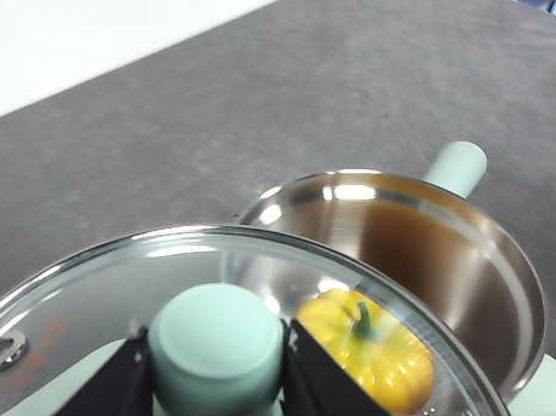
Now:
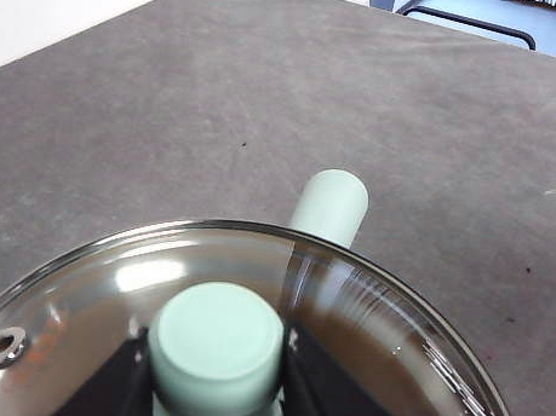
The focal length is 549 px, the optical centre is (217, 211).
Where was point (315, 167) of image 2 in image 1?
[445, 141]
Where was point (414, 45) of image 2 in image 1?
[553, 41]
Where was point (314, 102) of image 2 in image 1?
[450, 86]
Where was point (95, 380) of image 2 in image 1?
on the gripper
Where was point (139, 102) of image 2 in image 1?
[301, 74]
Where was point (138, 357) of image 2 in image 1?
on the gripper
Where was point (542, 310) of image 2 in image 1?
out of view
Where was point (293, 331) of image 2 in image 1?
on the gripper
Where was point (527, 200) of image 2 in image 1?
out of view
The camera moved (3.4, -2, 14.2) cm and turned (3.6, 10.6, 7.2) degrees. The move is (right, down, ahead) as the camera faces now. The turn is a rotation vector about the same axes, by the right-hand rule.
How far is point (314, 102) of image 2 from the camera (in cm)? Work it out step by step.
Same point in image 1: (450, 86)
Lens distortion: small
Corrected for the turn = (450, 86) rotated by (-3.6, -10.6, -7.2) degrees = (322, 108)
Parallax in x = 322 - 314 = 8 px, too small to triangulate
Depth ≈ 55.5 cm
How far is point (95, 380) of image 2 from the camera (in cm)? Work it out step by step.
Same point in image 1: it moves with the camera, so can't triangulate
Depth ≈ 9.5 cm
